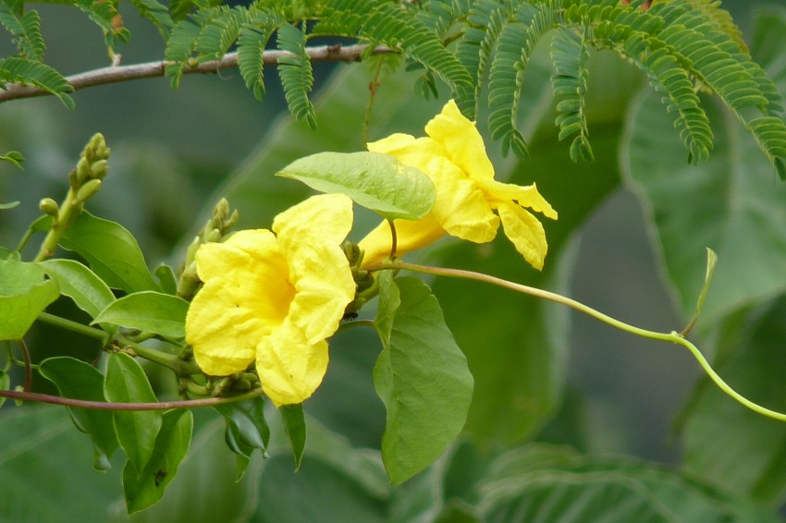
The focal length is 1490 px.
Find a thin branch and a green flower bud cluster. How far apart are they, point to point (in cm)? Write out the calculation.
Thin branch: pixel (118, 78), depth ≈ 52.4 cm
Green flower bud cluster: pixel (76, 192), depth ≈ 48.5 cm
Offset in the image plane ≈ 4.3 cm
Depth offset = 52.4 − 48.5 = 3.9 cm
Straight-line distance = √(offset in the image plane² + depth offset²) = √(4.3² + 3.9²) = 5.8 cm
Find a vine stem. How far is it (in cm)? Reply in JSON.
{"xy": [67, 401], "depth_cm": 45.9}
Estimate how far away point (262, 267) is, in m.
0.461
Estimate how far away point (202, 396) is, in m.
0.471
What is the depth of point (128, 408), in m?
0.455
